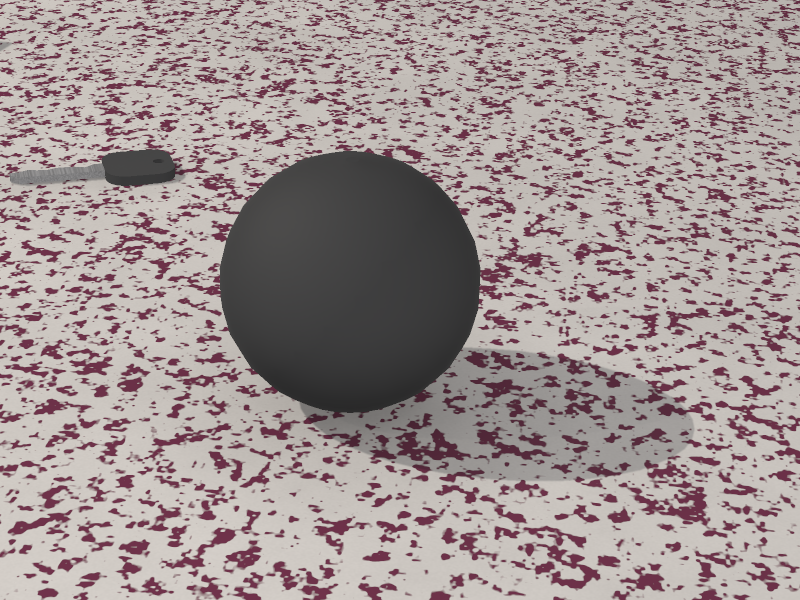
<question>Would the ball make it through a 3 cm-wide passage? Return a boolean.</question>
<answer>false</answer>
<question>For the key and the ball, which is farther from the camera?</question>
<answer>the key</answer>
